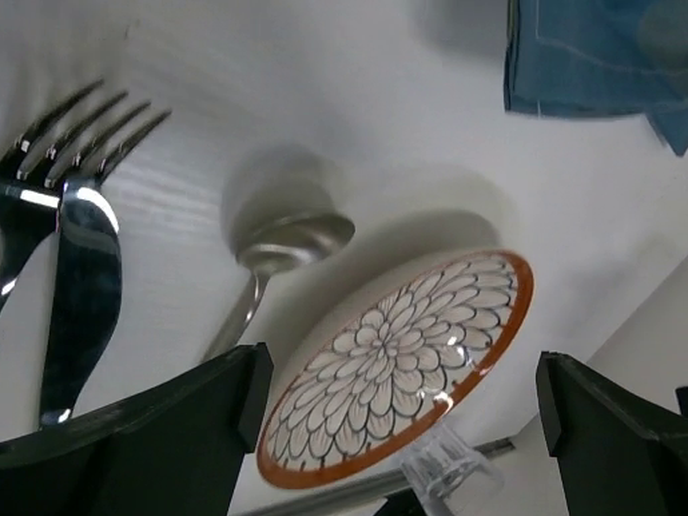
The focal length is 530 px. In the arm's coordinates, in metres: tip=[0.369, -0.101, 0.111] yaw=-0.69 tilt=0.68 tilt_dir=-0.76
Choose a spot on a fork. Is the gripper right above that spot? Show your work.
Fork: pixel (27, 195)
Spot straight below the gripper: (240, 180)
Gap right in the image ≈ -0.061 m
Gap up in the image ≈ 0.029 m (as if seen from straight overhead; perspective puts the point's pixel below the landing spot)
Image right, in the arm's axes = (cos(yaw), sin(yaw)) = (cos(-0.69), sin(-0.69)) = (0.771, -0.637)
Image up, in the arm's axes = (-sin(yaw), cos(yaw)) = (0.637, 0.771)
Move = gap right · image right + gap up · image up = -0.061 · (0.771, -0.637) + 0.029 · (0.637, 0.771) = (-0.029, 0.061) m
Target = tip + move = (0.369, -0.101) + (-0.029, 0.061) = (0.340, -0.040) m
Distance to move = √((-0.029)² + 0.061²) = 0.068 m
Lined up (within 0.02 m)? 0.068 ≥ 0.02, so no
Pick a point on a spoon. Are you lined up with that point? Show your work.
Spoon: pixel (294, 242)
Spot straight below the gripper: (240, 180)
Gap right in the image ≈ 0.008 m
Gap up in the image ≈ -0.027 m
Image right, in the arm's axes = (cos(yaw), sin(yaw)) = (cos(-0.69), sin(-0.69)) = (0.771, -0.637)
Image up, in the arm's axes = (-sin(yaw), cos(yaw)) = (0.637, 0.771)
Move = gap right · image right + gap up · image up = 0.008 · (0.771, -0.637) + (-0.027) · (0.637, 0.771) = (-0.011, -0.026) m
Target = tip + move = (0.369, -0.101) + (-0.011, -0.026) = (0.358, -0.127) m
Distance to move = √((-0.011)² + (-0.026)²) = 0.028 m
Lined up (within 0.02 m)? 0.028 ≥ 0.02, so no
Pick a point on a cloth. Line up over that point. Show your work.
Cloth: pixel (603, 46)
Spot straight below the gripper: (240, 180)
Gap right in the image ≈ 0.161 m
Gap up in the image ≈ 0.014 m
Image right, in the arm's axes = (cos(yaw), sin(yaw)) = (cos(-0.69), sin(-0.69)) = (0.771, -0.637)
Image up, in the arm's axes = (-sin(yaw), cos(yaw)) = (0.637, 0.771)
Move = gap right · image right + gap up · image up = 0.161 · (0.771, -0.637) + 0.014 · (0.637, 0.771) = (0.133, -0.092) m
Target = tip + move = (0.369, -0.101) + (0.133, -0.092) = (0.502, -0.193) m
Distance to move = √(0.133² + (-0.092)²) = 0.162 m
Already lined up (within 0.02 m)? 0.162 ≥ 0.02, so no
